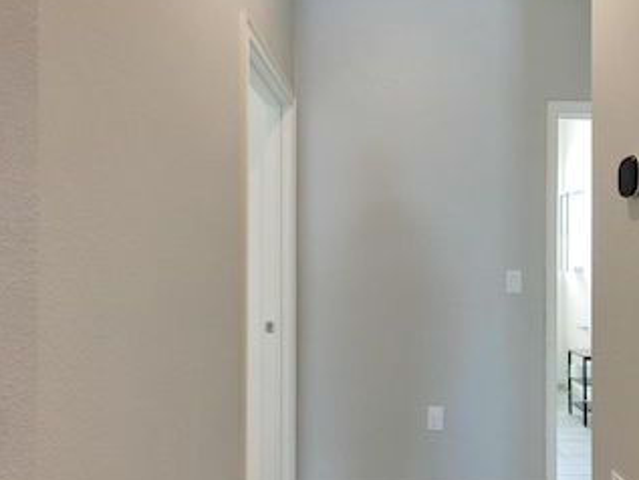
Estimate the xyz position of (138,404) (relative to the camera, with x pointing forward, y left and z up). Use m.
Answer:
(1.17, 0.35, -0.33)

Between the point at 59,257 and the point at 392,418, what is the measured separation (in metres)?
2.13

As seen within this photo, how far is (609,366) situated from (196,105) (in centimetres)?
130

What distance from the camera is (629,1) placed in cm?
126

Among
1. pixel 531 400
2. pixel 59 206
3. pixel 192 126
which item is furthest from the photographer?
pixel 531 400

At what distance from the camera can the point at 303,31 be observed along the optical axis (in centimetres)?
275

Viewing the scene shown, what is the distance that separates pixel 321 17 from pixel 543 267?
1.67 m

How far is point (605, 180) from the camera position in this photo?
1.42 m

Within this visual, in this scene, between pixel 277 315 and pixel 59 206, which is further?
pixel 277 315

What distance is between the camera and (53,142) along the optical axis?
2.86ft

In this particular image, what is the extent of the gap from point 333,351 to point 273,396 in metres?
0.35

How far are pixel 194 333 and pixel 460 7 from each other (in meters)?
2.10

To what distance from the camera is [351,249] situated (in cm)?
272

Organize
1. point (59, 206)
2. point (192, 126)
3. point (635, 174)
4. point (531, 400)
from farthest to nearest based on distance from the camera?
1. point (531, 400)
2. point (192, 126)
3. point (635, 174)
4. point (59, 206)

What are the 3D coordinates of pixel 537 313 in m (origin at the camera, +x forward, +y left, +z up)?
(2.60, -1.11, -0.37)

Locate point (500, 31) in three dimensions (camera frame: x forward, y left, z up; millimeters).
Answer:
(2618, -922, 1048)

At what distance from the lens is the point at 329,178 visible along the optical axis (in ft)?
8.94

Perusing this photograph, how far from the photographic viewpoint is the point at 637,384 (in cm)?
120

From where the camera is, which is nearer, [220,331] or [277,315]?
[220,331]

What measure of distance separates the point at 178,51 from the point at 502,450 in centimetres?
232

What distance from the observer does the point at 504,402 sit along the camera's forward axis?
2.62m

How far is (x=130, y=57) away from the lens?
1124 mm

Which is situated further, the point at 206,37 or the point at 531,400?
the point at 531,400
